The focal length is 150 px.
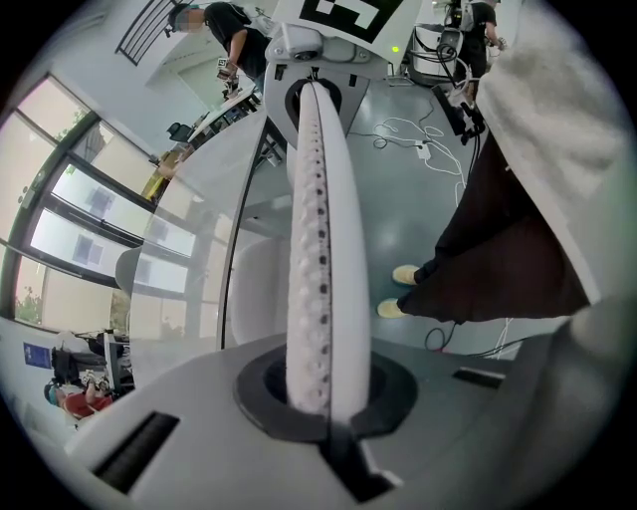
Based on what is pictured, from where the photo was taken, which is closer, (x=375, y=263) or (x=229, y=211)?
(x=229, y=211)

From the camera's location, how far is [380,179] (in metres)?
1.034

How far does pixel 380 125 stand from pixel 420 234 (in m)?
1.301

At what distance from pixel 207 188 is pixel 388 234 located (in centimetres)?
94.7

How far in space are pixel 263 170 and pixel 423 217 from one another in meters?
1.647

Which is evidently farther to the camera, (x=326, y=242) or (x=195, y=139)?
(x=195, y=139)

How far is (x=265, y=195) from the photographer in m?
1.379

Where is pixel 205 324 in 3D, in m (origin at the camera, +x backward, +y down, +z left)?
(-0.202, 0.114, 0.186)

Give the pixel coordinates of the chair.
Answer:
(253, 298)

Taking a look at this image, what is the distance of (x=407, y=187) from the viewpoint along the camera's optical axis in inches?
37.28

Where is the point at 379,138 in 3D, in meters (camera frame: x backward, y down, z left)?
(-1.159, -1.107, -0.589)

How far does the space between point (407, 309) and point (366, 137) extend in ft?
5.000

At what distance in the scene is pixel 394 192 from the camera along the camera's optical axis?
969 mm

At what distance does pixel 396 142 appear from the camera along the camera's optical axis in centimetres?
109.0

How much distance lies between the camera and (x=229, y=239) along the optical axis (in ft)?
0.782

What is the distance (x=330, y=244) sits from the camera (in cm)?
6.2

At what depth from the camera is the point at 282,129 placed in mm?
139

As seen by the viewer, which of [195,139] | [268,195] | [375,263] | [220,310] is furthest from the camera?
[195,139]
